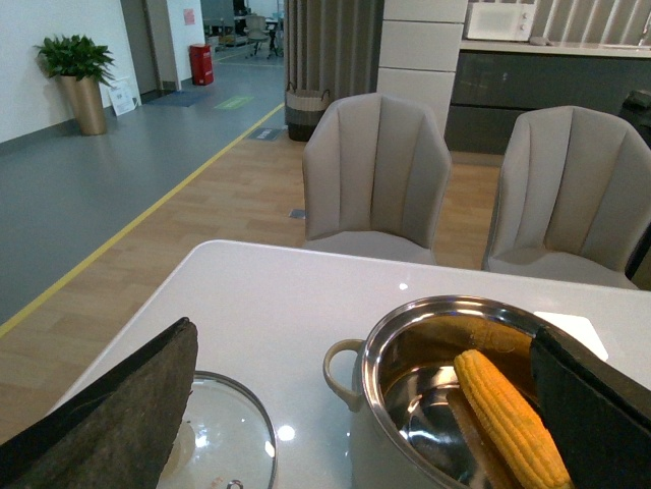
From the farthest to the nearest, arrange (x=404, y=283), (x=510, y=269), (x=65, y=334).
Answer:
(x=65, y=334)
(x=510, y=269)
(x=404, y=283)

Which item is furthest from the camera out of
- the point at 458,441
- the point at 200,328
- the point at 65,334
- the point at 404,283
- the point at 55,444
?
the point at 65,334

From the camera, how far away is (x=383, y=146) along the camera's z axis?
136.7 centimetres

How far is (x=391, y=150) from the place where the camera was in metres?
1.361

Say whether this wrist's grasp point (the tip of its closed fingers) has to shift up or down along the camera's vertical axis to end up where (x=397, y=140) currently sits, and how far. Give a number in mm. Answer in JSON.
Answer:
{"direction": "up", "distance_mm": 384}

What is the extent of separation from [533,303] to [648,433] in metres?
0.703

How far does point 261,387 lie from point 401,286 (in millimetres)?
315

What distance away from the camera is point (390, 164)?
1.378m

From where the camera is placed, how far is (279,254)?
81.4 cm

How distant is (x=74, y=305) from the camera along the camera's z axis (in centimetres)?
186.0

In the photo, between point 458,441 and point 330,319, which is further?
point 330,319

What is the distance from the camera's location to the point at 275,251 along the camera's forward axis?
0.825 m

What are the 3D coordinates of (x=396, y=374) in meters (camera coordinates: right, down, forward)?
(0.077, 0.133, 0.436)

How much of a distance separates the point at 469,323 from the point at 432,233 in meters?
0.954

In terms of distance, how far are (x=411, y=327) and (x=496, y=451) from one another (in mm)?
145

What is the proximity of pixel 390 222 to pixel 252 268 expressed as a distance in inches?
31.61

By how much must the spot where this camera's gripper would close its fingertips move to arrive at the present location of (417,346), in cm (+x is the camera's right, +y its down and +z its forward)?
(9.4, 8.5, 34.6)

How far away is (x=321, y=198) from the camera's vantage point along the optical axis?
139.2 centimetres

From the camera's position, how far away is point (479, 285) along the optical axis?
73.4 cm

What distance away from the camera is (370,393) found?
0.347 meters

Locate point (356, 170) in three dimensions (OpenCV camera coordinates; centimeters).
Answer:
(11.0, -27.4, 140.4)

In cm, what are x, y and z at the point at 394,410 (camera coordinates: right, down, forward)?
(7.4, 16.9, 42.8)

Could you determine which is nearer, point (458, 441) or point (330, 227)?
point (458, 441)

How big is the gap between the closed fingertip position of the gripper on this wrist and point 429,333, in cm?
36.9

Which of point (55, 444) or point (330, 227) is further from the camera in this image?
point (330, 227)

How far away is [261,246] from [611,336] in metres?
0.633

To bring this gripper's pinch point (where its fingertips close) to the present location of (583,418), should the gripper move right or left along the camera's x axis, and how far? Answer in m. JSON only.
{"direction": "right", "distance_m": 0.043}
